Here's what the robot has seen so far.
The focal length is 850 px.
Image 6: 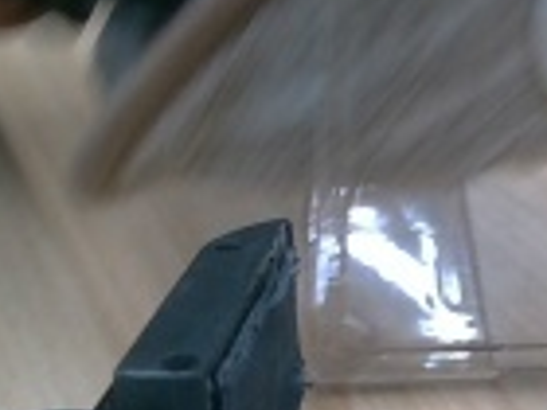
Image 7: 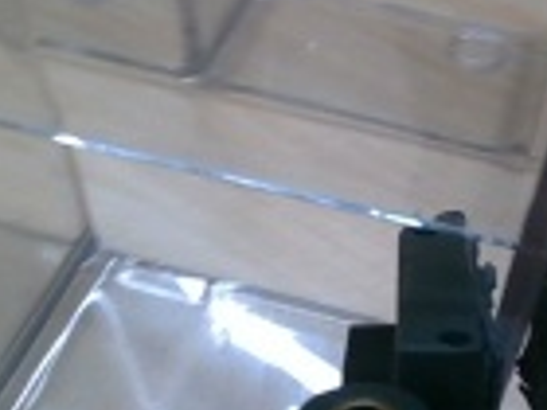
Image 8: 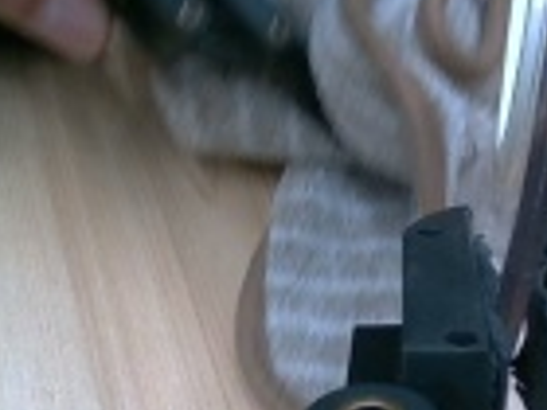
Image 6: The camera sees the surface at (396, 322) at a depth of 22.3cm.
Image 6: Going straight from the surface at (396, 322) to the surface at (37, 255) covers 9.8cm.
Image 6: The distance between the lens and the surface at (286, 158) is 14.8cm.
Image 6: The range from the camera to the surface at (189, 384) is 7.0cm.
